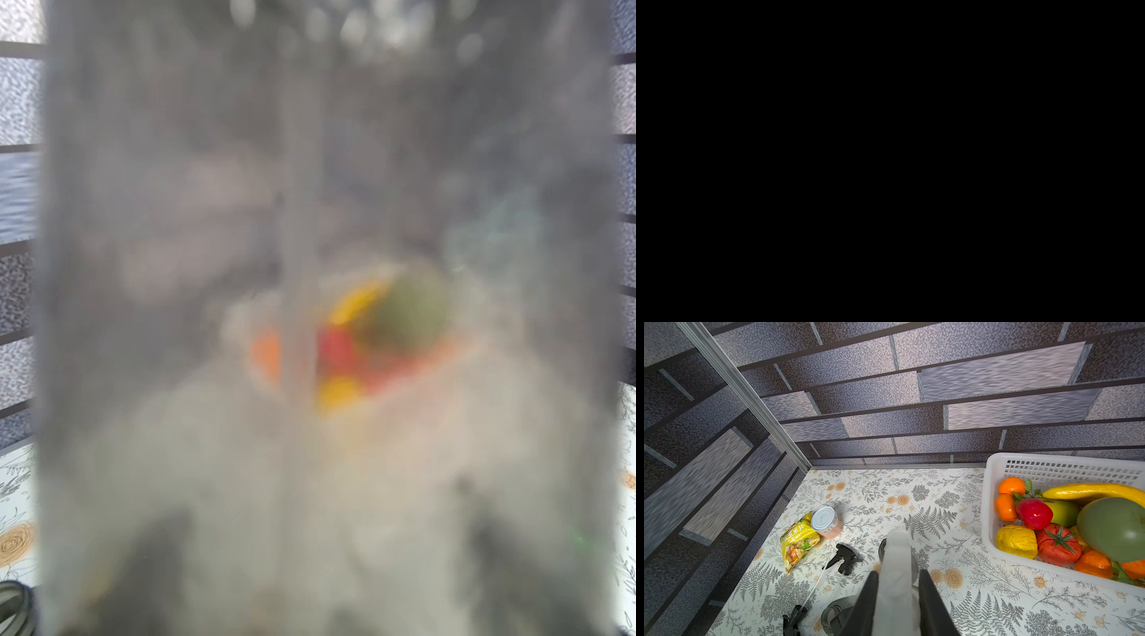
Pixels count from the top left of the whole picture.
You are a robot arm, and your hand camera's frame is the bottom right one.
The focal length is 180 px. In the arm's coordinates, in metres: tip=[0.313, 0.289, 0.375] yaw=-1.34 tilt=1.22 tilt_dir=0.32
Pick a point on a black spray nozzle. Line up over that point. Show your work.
Black spray nozzle: at (845, 558)
Going straight down, the gripper lands at: (897, 580)
Offset right in the picture ≈ -0.221 m
Offset up in the picture ≈ 0.149 m
Picture right, in the arm's axes = (cos(yaw), sin(yaw)) = (cos(-1.34), sin(-1.34)) = (0.229, -0.973)
Picture up, in the arm's axes = (-sin(yaw), cos(yaw)) = (0.973, 0.229)
Move = offset right · picture right + offset up · picture up = -0.221 · (0.229, -0.973) + 0.149 · (0.973, 0.229) = (0.094, 0.249) m
New position = tip + move = (0.313, 0.289) + (0.094, 0.249) = (0.407, 0.538) m
Length of the move = √(0.094² + 0.249²) = 0.266 m
Lined up before the move (within 0.02 m)? 0.266 ≥ 0.02, so no
